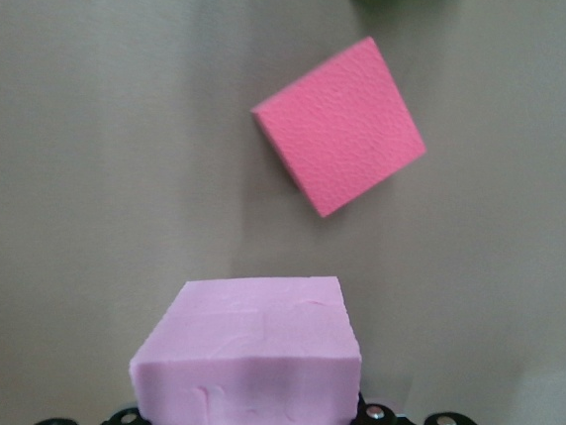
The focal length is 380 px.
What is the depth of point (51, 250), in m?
0.227
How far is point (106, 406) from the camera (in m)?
0.262
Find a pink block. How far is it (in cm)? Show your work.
Position in the image: (339, 126)
Endpoints: (286, 164), (398, 93)
Apparent span = √((398 - 286)² + (164 - 93)²) = 133 px
True span ≈ 5.9 cm
Depth = focal length × true span / apparent span = 380 × 5.9 / 133 = 16.9 cm
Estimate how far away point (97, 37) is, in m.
0.198
